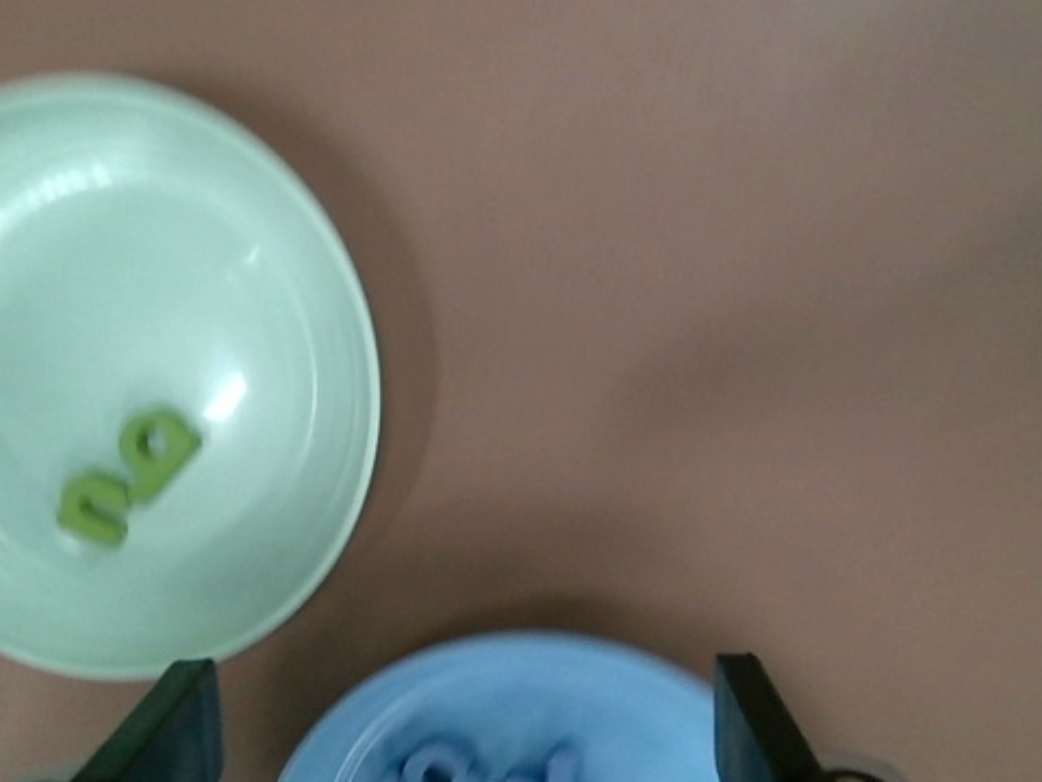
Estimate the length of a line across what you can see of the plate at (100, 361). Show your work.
Actual size: about 20.6 cm
Edges: (102, 77), (102, 676)
Apparent size = 676 - 77 = 599 px
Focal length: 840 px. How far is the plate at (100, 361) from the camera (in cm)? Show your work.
Depth = focal length * actual size / apparent size = 840 * 20.6 / 599 = 28.9 cm
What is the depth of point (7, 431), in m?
0.301
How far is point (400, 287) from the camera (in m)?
0.282
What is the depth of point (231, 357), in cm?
28.9
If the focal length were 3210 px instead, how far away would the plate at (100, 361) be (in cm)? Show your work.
Depth = focal length * actual size / apparent size = 3210 * 20.6 / 599 = 110.4 cm
